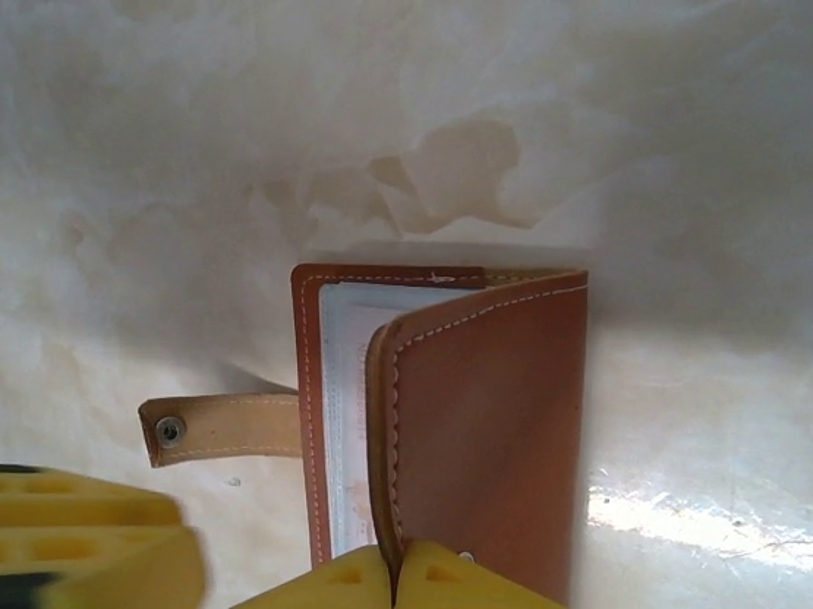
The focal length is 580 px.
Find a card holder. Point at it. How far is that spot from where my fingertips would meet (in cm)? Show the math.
Where the fingertips would meet: at (396, 575), depth ≈ 9.3 cm
Card holder: at (475, 374), depth ≈ 11.4 cm
Forward = object depth − fingertip depth = 11.4 − 9.3 = 2.1 cm
Right of the fingertips ≈ 1.6 cm
Down from the fingertips ≈ -3.2 cm
Distance = √(forward² + right² + down²) = √(2.1² + 1.6² + (-3.2)²) = 4.1 cm
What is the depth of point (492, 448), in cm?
12.1
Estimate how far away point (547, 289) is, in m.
0.13
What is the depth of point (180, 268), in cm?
19.3
